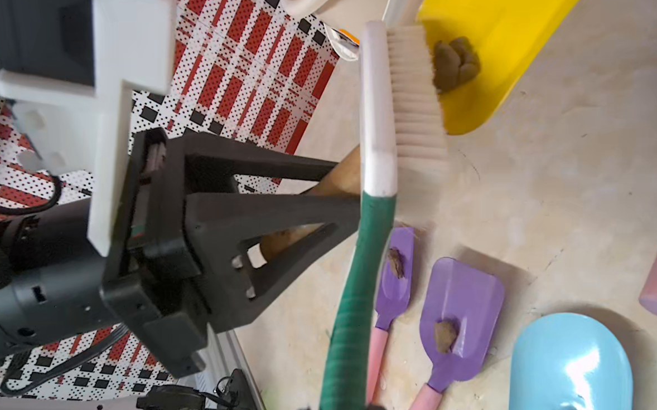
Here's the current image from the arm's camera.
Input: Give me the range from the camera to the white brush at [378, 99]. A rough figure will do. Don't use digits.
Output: Thirteen centimetres.
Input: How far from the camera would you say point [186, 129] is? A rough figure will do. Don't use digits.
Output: Sixty-five centimetres.
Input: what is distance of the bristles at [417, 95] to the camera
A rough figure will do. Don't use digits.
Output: Fourteen centimetres.
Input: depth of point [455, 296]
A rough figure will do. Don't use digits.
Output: Thirty-two centimetres.
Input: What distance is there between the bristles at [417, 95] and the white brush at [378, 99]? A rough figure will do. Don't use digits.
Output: Two centimetres.
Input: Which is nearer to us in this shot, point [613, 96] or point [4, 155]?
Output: Point [613, 96].
